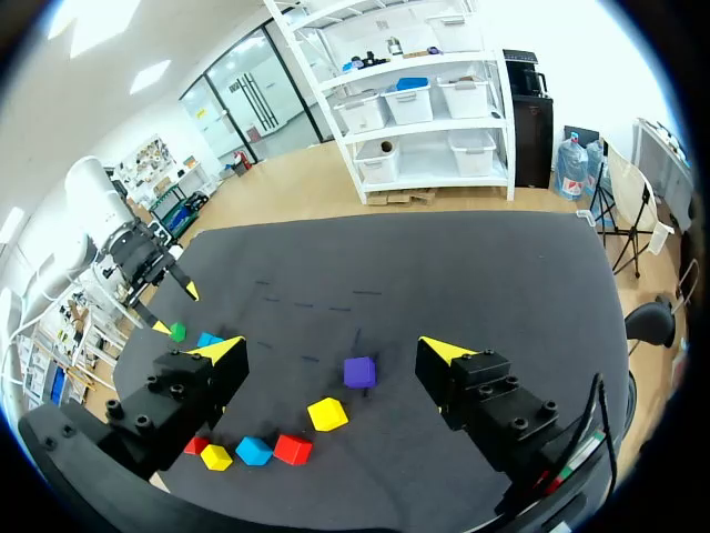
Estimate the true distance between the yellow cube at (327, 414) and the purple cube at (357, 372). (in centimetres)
5.9
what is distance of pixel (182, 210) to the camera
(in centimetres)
342.5
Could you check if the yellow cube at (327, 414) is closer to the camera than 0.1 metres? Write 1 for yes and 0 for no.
0
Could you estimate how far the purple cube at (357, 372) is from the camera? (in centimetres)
23.5
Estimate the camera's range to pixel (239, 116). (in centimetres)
325.9
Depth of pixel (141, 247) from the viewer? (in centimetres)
28.4
